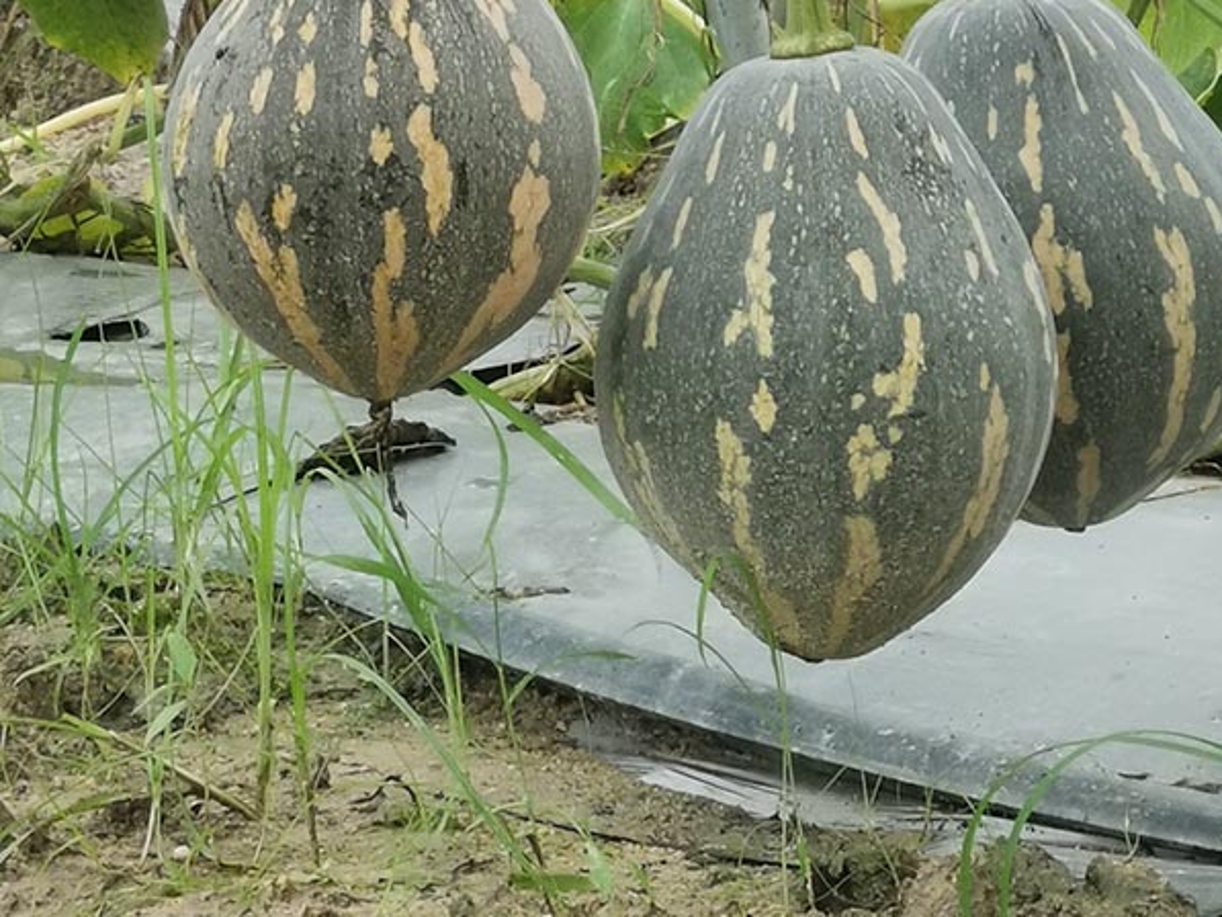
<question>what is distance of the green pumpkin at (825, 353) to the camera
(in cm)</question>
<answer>134.1 cm</answer>
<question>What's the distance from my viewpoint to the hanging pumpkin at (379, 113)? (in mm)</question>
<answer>1351 mm</answer>
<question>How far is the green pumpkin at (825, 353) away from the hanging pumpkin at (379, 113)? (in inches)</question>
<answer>7.2 in</answer>
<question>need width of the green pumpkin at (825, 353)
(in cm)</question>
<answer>16.3 cm</answer>
